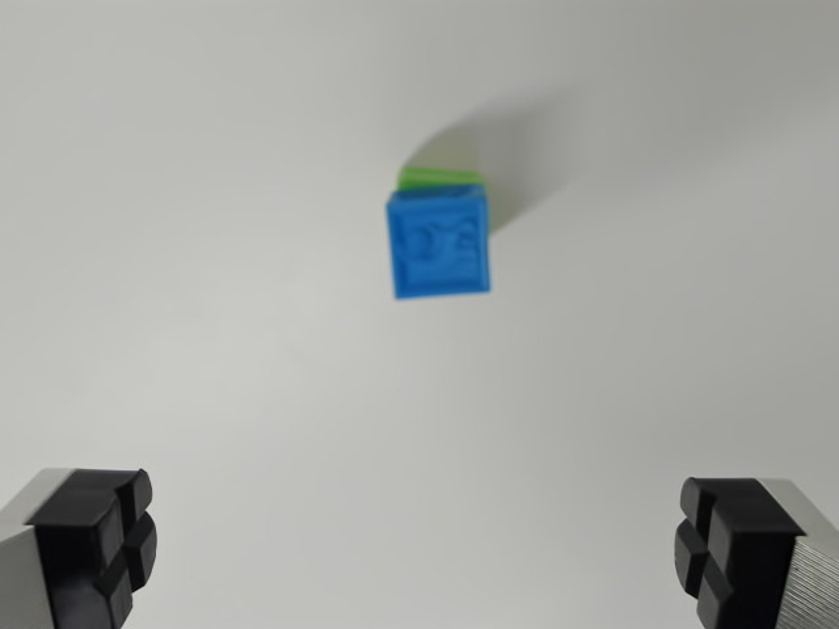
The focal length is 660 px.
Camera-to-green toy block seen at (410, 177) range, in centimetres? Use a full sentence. The estimated depth of the green toy block seen at (410, 177) from the camera is 40.4 cm.
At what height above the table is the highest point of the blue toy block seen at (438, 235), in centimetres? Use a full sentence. The top of the blue toy block seen at (438, 235) is 10.4 cm above the table.
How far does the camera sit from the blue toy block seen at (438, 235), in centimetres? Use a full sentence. The scene depth at the blue toy block seen at (438, 235) is 35.9 cm.
